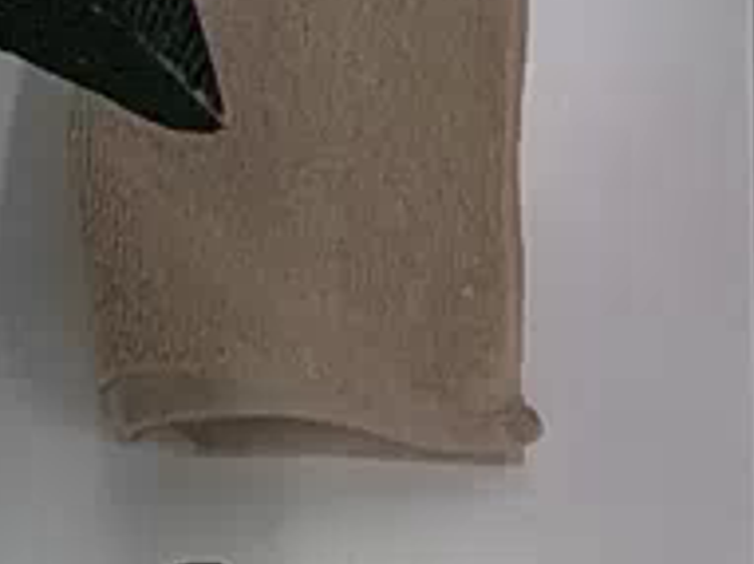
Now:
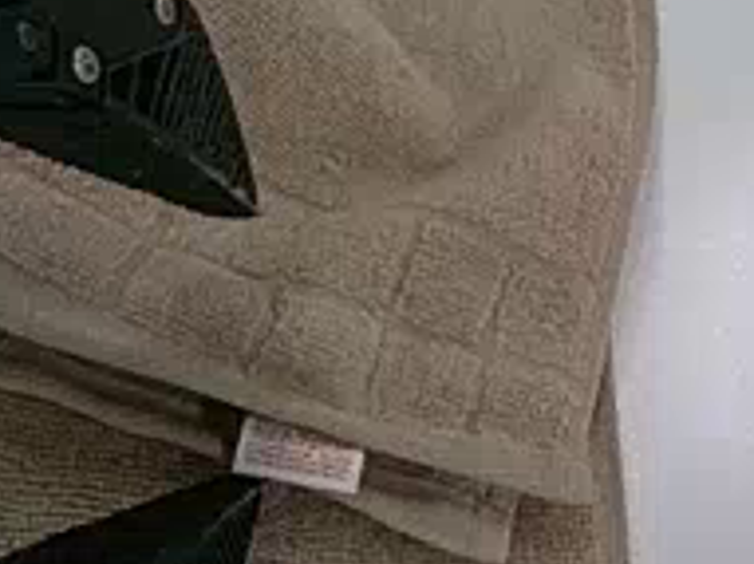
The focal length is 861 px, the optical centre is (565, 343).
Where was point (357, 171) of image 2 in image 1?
out of view
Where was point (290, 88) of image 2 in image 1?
out of view
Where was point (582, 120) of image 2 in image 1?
out of view
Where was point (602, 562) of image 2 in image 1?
out of view
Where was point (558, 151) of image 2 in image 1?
out of view
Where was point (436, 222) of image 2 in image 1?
out of view
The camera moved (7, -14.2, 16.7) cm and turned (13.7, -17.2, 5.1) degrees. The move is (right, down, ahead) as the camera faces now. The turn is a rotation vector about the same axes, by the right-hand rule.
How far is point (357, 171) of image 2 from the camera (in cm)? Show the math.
Match in image 1: out of view, so can't triangulate
Depth by eye ≈ 23.1 cm
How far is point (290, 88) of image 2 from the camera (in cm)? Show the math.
Match in image 1: out of view, so can't triangulate
Depth by eye ≈ 22.5 cm
